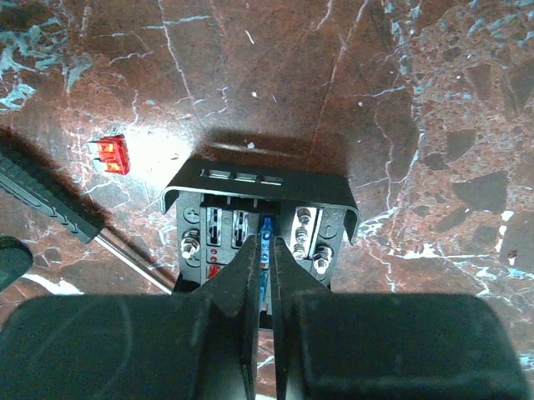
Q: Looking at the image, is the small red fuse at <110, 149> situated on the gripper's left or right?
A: Left.
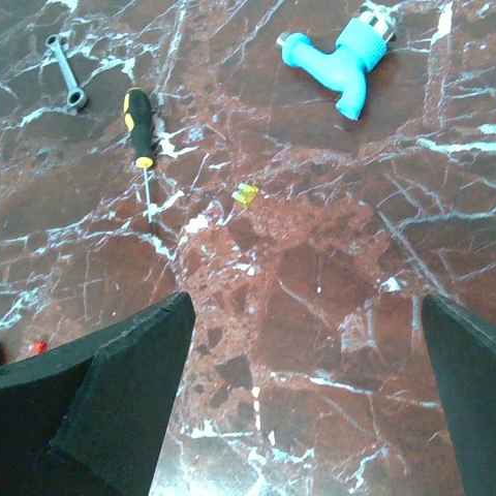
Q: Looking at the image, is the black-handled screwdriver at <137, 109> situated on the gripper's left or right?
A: Left.
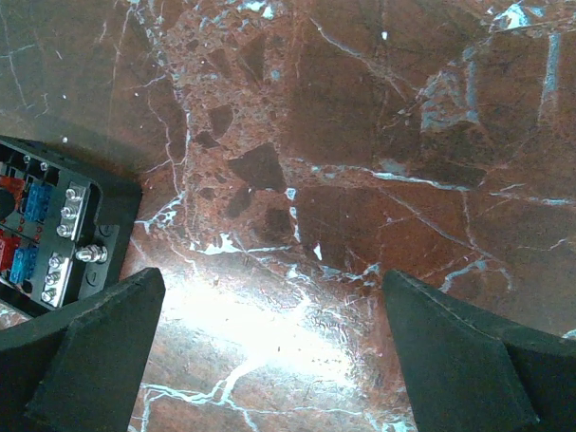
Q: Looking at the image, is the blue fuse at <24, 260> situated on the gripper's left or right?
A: Left.
